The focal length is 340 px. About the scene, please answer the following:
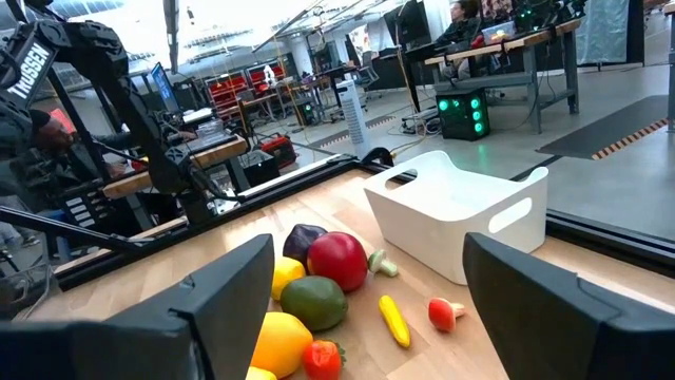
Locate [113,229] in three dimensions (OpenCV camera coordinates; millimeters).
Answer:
(-1391, 241, 2128)

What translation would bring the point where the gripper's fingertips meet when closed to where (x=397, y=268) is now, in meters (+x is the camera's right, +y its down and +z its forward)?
(0.058, 0.070, 0.282)

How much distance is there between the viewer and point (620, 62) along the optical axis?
12.772ft

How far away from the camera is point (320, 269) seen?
0.380 m

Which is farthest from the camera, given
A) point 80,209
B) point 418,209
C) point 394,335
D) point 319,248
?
point 80,209

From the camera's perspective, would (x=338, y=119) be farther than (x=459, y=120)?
Yes

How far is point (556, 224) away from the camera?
37.1 cm

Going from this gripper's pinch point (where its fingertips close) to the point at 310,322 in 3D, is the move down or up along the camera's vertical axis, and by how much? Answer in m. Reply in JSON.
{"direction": "down", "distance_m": 0.109}

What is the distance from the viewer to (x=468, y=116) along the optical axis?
350.0cm

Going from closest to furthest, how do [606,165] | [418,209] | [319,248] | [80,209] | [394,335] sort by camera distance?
[394,335] → [418,209] → [319,248] → [80,209] → [606,165]

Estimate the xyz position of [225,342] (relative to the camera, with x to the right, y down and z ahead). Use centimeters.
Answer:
(-2.4, 3.2, 7.3)

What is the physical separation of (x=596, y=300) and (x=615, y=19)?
200.96 inches

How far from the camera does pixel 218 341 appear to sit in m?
0.070

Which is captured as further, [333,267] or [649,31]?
[649,31]

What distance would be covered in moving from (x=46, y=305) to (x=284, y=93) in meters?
4.785

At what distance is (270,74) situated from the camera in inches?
190.80

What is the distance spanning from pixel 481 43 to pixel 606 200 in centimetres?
179.2

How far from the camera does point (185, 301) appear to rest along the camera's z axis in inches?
2.57

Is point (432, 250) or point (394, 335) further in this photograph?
point (432, 250)

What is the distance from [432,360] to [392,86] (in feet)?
15.953

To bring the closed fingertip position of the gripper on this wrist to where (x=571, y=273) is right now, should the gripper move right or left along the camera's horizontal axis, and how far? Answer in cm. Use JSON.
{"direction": "right", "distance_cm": 4.1}

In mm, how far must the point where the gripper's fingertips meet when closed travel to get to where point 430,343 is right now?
225

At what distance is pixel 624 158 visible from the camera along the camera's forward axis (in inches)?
90.94

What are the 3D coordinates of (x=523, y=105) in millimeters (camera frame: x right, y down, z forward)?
(2232, -1025, 4092)

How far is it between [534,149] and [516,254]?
3.276m

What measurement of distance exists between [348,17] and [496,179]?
17.050ft

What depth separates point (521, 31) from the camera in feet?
10.067
